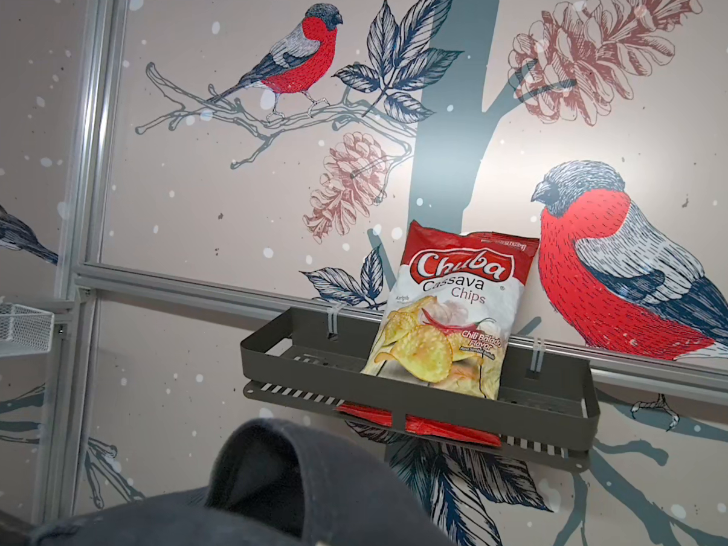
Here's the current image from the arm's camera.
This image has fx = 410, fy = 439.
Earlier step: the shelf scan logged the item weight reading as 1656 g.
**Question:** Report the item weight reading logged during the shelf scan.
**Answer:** 1656 g

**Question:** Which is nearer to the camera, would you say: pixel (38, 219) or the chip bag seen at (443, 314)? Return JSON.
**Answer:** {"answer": "chip bag seen at (443, 314)"}

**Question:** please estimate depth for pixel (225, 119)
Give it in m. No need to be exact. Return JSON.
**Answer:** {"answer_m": 0.72}

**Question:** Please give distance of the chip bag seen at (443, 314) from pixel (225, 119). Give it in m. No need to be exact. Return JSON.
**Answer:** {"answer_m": 0.48}

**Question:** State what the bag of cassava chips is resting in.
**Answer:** The bag is in a dark grey rack hung on the wall.

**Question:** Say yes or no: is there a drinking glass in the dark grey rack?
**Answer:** No, there isn't.

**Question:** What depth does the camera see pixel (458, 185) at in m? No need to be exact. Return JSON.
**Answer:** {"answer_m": 0.59}

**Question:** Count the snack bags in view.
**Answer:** One

